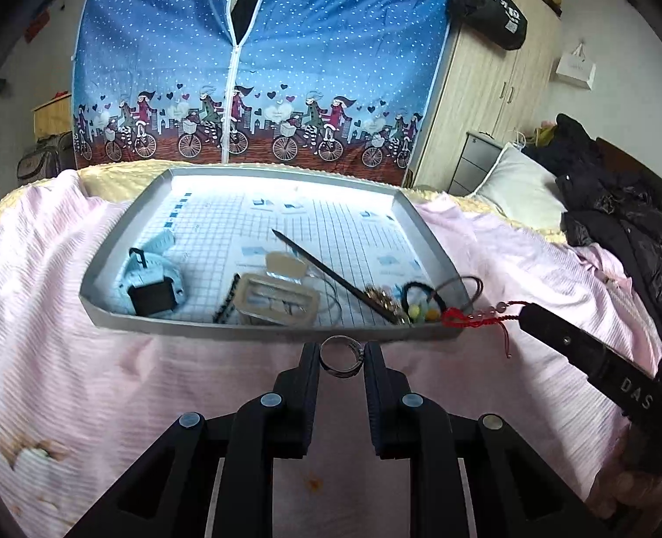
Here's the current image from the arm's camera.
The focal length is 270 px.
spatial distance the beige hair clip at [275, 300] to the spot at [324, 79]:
892 millimetres
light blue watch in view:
yes
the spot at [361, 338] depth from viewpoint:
198 millimetres
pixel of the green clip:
can't see any green clip
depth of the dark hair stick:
239 millimetres
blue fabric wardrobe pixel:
[259, 73]
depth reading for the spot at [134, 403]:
121 millimetres
